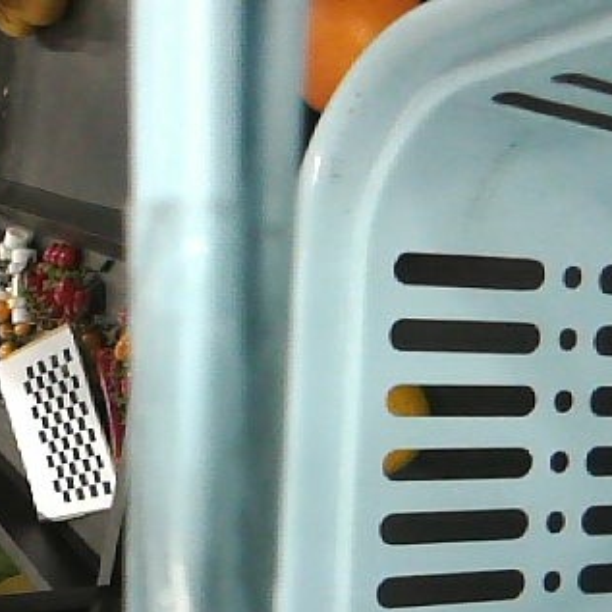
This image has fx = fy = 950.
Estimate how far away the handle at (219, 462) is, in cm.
7.5
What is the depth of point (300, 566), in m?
0.249
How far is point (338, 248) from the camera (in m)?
0.240
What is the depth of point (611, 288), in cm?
26.8
